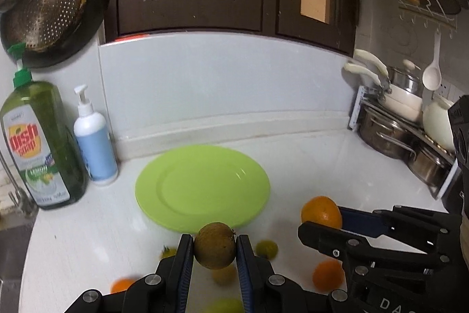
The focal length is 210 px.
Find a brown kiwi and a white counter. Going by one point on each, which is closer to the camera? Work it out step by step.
Brown kiwi: at (215, 246), depth ~ 11.0 cm
White counter: at (336, 167), depth ~ 42.1 cm
Depths: 11.0 < 42.1
Answer: brown kiwi
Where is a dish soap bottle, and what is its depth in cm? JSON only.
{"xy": [41, 146], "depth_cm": 23.0}
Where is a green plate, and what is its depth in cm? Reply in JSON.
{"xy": [201, 188], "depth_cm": 35.0}
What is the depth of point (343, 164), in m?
0.432
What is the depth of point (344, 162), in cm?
44.0
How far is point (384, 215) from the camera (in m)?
0.119
